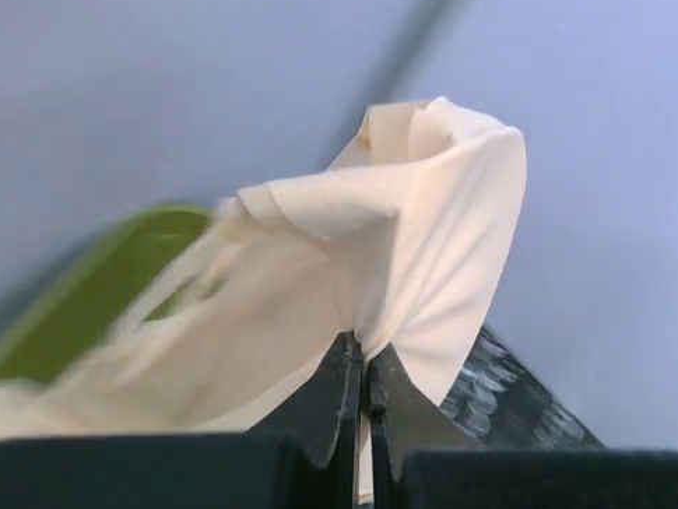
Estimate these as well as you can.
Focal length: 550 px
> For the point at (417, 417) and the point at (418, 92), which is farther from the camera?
the point at (418, 92)
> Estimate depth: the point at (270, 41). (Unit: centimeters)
49.8 cm
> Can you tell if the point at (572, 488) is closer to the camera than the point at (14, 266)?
yes
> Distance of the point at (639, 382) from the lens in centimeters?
74.8 cm
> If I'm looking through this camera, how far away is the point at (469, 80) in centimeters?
66.7 cm
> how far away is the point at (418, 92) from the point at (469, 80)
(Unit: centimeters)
7.6 cm
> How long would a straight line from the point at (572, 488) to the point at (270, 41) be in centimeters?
51.5 cm
